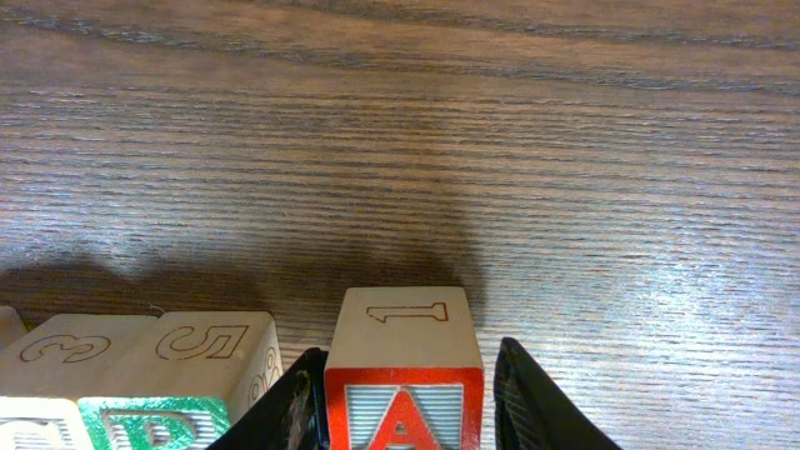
Your fingertips get to the block located at 404,368 if you move the hand 0.2 centimetres to the right, 1.4 centimetres up and 1.4 centimetres back.
Your fingertips get to the cube located at 54,363 if you move the hand 7.6 centimetres to the left, 0.5 centimetres up and 0.4 centimetres back.
